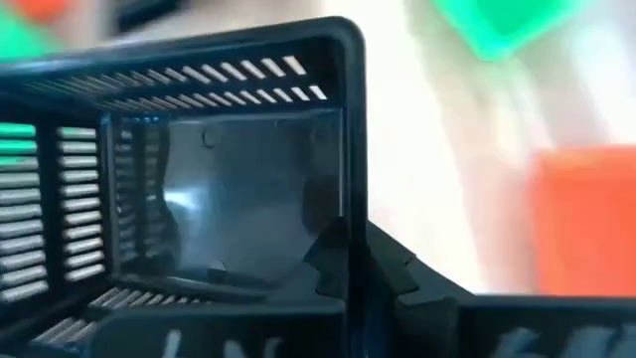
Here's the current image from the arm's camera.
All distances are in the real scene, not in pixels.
Point (287, 153) and point (571, 15) are 34.2 centimetres apart.
Point (512, 27) and point (411, 174) are 18.7 centimetres apart.
Point (628, 52) and point (490, 152) are 15.8 centimetres apart.
The camera's distance to point (67, 240) comes out to 21.3 centimetres.
